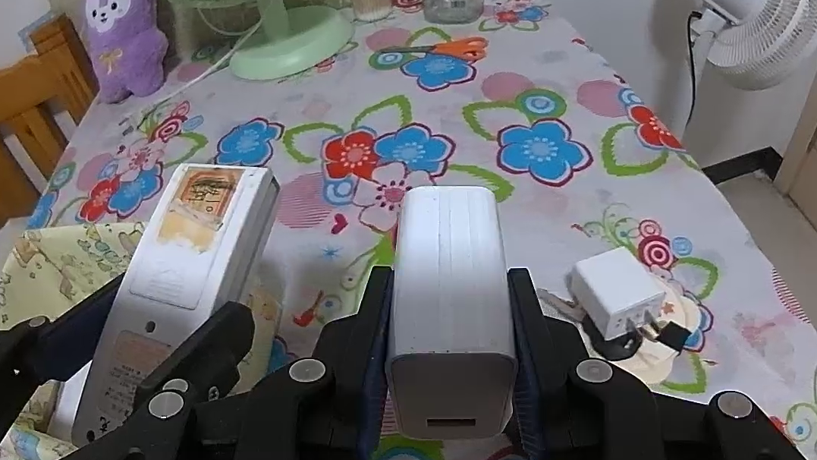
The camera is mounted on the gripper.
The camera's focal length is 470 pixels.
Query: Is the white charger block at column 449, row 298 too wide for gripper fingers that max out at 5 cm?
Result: no
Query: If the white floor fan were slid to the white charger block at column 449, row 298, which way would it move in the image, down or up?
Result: down
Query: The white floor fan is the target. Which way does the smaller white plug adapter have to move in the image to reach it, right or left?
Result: right
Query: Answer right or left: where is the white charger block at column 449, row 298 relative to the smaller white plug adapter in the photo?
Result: left
